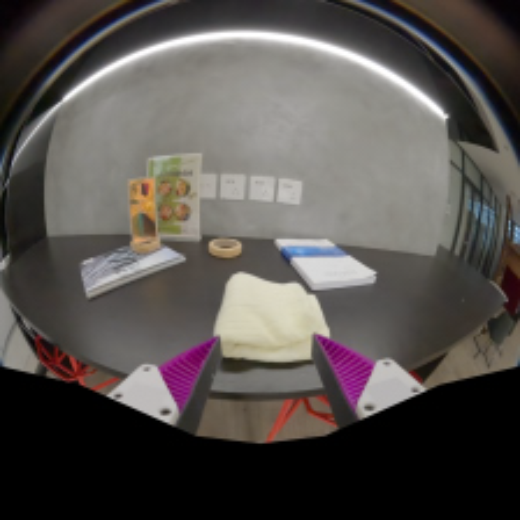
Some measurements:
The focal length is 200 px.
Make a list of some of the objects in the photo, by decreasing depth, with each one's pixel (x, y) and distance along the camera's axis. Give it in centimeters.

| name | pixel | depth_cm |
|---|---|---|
| white wall socket | [289, 191] | 71.0 |
| white wall socket | [263, 189] | 70.2 |
| white wall socket | [207, 191] | 69.2 |
| white wall socket | [233, 186] | 69.2 |
| tape roll | [219, 247] | 64.2 |
| red metal chair | [289, 407] | 59.4 |
| tape roll | [152, 244] | 56.9 |
| white blue book | [321, 268] | 53.6 |
| gray magazine | [105, 272] | 42.5 |
| cream folded towel | [258, 319] | 29.2 |

